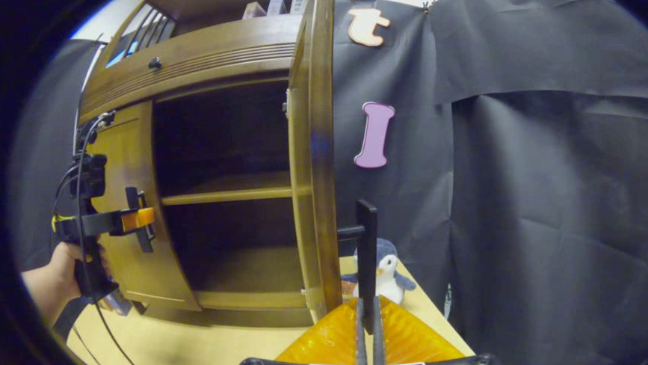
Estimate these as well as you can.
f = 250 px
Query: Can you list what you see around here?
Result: There's a wooden cabinet, a penguin plush, two decorative letters on dark cloth, a light-coloured tabletop, a gripper with orange fingers, and a hand holding a black device.
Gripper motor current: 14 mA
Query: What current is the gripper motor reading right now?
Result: 14 mA
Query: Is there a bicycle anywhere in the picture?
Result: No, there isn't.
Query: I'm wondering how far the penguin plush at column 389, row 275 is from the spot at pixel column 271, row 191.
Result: 35.0 centimetres
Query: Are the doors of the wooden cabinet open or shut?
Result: They're open.
